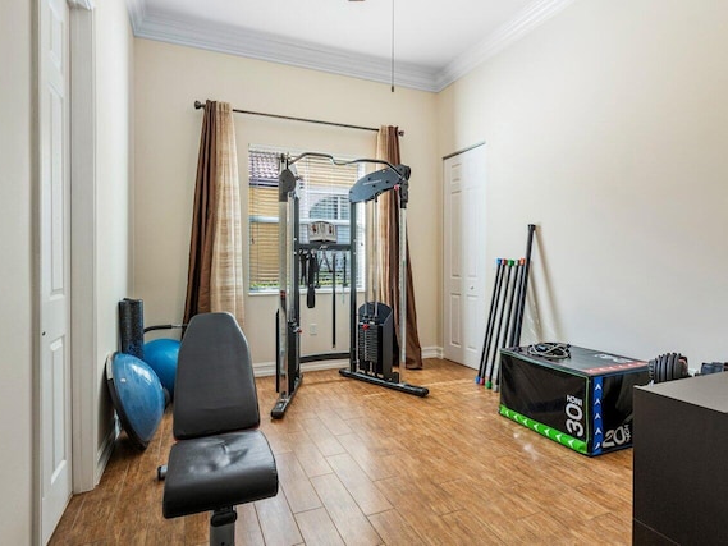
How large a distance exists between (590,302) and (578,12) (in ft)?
7.17

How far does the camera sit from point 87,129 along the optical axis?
2023 millimetres

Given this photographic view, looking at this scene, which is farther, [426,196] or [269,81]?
[426,196]

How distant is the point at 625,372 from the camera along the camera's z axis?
2542 mm

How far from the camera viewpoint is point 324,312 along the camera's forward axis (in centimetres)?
444

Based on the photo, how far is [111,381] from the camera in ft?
7.38

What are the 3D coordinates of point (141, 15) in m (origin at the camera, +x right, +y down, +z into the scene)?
(-1.91, -2.20, 3.47)

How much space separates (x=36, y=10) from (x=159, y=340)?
256 centimetres

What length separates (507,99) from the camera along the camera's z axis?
3.88 metres

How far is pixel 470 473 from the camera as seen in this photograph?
2.24 meters

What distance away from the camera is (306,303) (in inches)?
164

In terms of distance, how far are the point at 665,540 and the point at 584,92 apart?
9.93 ft

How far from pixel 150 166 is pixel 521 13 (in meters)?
3.50

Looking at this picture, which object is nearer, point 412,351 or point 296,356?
point 296,356

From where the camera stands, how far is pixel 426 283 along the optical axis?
4890 millimetres

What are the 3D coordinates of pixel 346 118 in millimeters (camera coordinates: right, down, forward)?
(-199, -1662, 4445)

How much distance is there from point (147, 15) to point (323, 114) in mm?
1754

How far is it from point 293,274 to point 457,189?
6.98ft

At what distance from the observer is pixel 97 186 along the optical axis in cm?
213

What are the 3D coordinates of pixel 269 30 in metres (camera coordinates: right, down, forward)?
(-0.89, -2.28, 3.86)

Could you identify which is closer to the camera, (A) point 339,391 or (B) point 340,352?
(A) point 339,391

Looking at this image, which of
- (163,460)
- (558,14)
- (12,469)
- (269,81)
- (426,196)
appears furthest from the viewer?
(426,196)

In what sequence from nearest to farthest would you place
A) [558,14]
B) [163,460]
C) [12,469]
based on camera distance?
[12,469], [163,460], [558,14]
